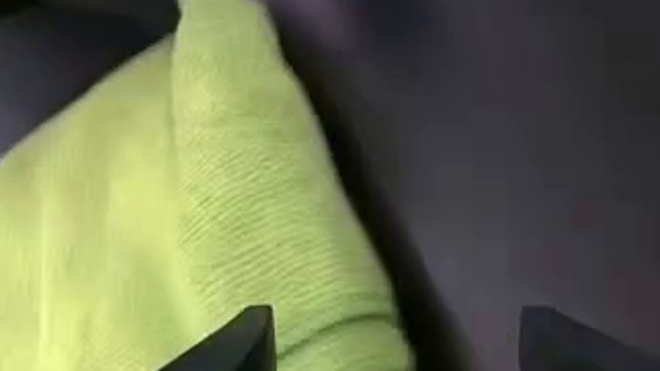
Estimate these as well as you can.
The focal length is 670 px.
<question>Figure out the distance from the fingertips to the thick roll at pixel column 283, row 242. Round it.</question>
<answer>0.05 m</answer>
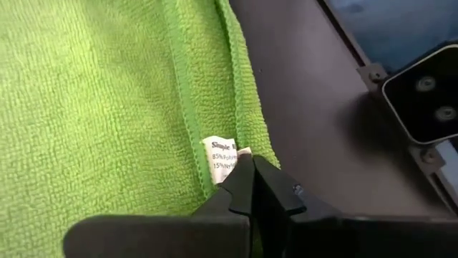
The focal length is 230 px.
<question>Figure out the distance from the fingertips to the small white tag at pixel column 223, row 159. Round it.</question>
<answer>0.02 m</answer>
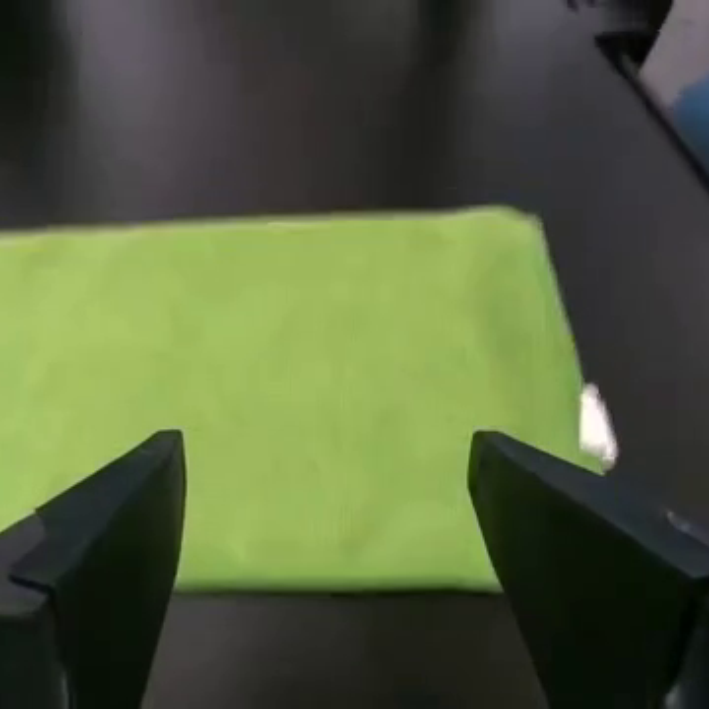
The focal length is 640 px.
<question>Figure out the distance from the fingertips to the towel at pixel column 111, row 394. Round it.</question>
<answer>0.15 m</answer>
